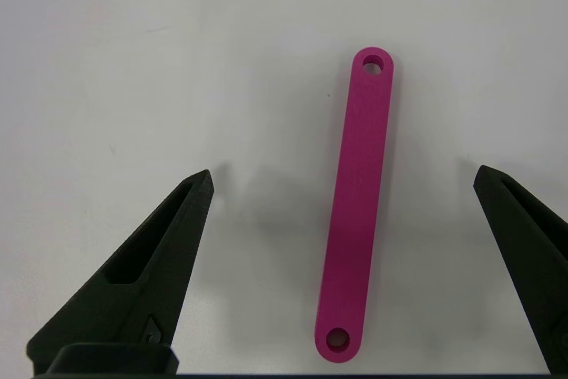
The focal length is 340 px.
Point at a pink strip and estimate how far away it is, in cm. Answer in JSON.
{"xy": [339, 324], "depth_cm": 12.8}
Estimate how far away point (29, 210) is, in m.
0.140
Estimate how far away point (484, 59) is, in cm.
15.4
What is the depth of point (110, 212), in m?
0.141
